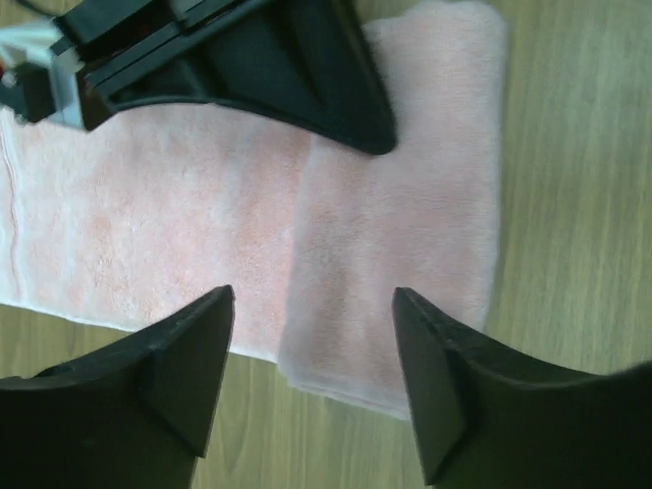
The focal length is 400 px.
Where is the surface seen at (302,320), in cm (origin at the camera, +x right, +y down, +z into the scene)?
(-1.4, 3.6, 20.8)

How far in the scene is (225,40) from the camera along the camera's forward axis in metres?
0.146

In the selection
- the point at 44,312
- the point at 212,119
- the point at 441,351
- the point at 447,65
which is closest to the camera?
the point at 441,351

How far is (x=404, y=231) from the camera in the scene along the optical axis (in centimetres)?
18.9

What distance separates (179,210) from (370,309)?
0.451 feet

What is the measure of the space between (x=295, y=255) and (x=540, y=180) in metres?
0.127

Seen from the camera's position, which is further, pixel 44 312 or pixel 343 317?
pixel 44 312

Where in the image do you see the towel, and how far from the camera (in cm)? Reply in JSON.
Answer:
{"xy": [408, 204], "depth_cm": 18.8}

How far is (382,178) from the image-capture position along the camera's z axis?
190 millimetres

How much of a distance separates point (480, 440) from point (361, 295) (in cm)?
12.9

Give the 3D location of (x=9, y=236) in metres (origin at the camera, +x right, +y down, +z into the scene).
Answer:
(-0.257, -0.011, 0.318)

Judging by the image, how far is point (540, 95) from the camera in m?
0.188

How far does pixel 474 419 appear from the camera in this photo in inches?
2.77

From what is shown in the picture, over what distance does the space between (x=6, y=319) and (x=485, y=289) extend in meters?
0.375

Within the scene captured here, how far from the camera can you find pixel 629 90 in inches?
6.97

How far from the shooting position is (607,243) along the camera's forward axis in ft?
0.609

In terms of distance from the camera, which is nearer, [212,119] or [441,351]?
[441,351]

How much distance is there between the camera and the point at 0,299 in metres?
0.325
